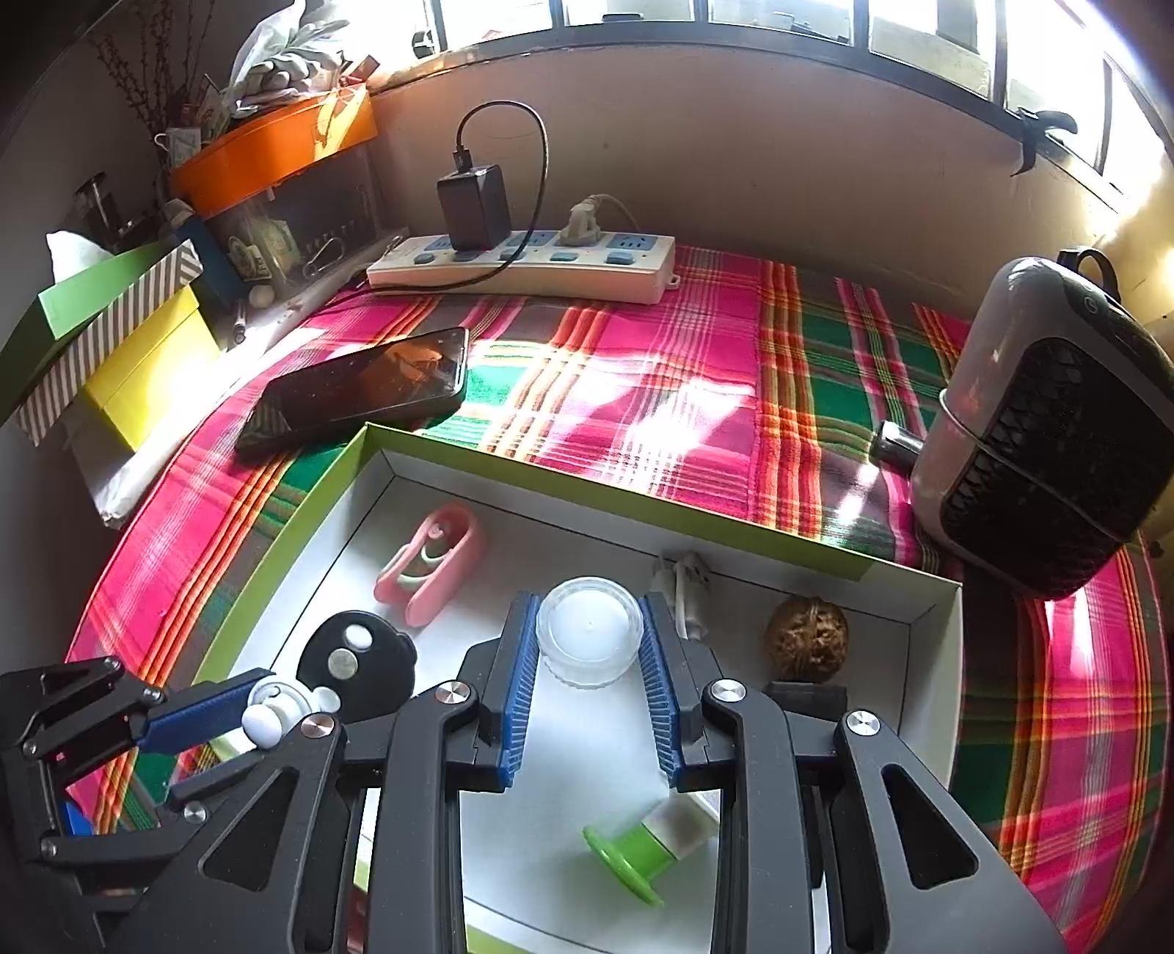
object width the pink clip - 1.0 in
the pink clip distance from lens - 6.2 in
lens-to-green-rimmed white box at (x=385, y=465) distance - 7.7 in
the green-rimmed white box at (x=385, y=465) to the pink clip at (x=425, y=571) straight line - 2.6 in
